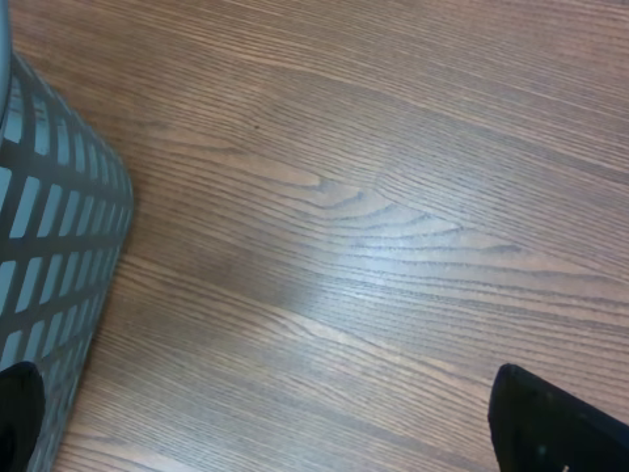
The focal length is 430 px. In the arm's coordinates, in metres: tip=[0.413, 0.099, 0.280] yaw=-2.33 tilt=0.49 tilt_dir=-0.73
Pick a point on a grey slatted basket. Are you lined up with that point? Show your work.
Grey slatted basket: at (13, 300)
Spot straight below the gripper: (265, 287)
Offset right in the picture ≈ -0.115 m
Offset up in the picture ≈ 0.007 m, after correcting for the viewing angle (in raw pixels, the point is below the landing spot)
Picture right, in the arm's axes = (cos(yaw), sin(yaw)) = (cos(-2.33), sin(-2.33)) = (-0.688, -0.725)
Picture up, in the arm's axes = (-sin(yaw), cos(yaw)) = (0.725, -0.688)
Move = offset right × picture right + offset up × picture up = -0.115 × (-0.688, -0.725) + 0.007 × (0.725, -0.688) = (0.084, 0.079) m
Goal = tip + move = (0.413, 0.099) + (0.084, 0.079) = (0.497, 0.178) m
Length of the move = √(0.084² + 0.079²) = 0.115 m
Lined up (within 0.02 m)? 0.115 ≥ 0.02, so no
